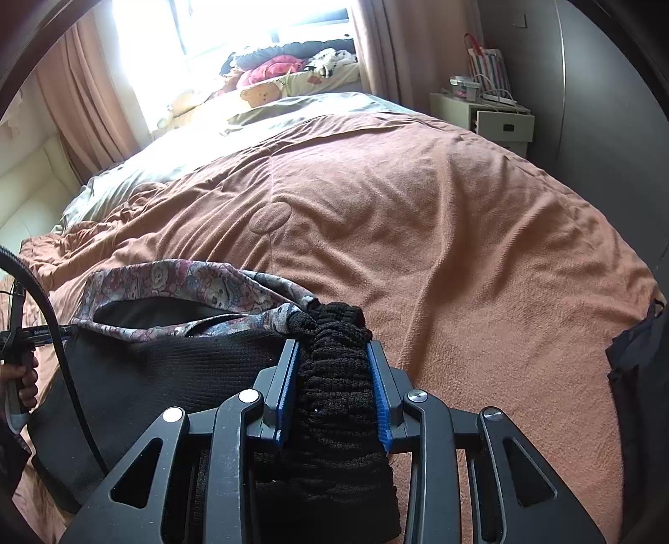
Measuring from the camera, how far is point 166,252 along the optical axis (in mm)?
332

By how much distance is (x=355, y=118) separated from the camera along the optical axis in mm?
529

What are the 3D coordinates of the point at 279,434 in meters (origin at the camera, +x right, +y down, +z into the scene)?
(-0.016, 0.043, 0.068)

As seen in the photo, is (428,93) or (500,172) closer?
(500,172)

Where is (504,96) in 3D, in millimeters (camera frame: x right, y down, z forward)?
(880, -976, 893)

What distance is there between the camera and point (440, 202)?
0.27m

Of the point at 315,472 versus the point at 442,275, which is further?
the point at 442,275

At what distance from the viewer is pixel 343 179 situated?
32.6 centimetres

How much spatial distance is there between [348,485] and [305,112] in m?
0.90

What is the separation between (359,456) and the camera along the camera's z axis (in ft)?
0.29

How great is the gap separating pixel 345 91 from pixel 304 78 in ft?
0.68

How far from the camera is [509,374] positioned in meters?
0.16

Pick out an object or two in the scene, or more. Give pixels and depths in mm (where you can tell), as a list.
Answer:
- nightstand (489, 117): 840 mm
- bedspread (418, 218): 267 mm
- dark garment (640, 377)
- pants (197, 285)
- bunched black ribbed waistband (335, 377): 109 mm

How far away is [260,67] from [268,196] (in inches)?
49.65

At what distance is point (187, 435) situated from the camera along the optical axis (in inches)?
2.48

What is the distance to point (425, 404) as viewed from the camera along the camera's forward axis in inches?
2.96

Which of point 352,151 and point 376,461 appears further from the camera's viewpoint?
point 352,151

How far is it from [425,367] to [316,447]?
0.11 m
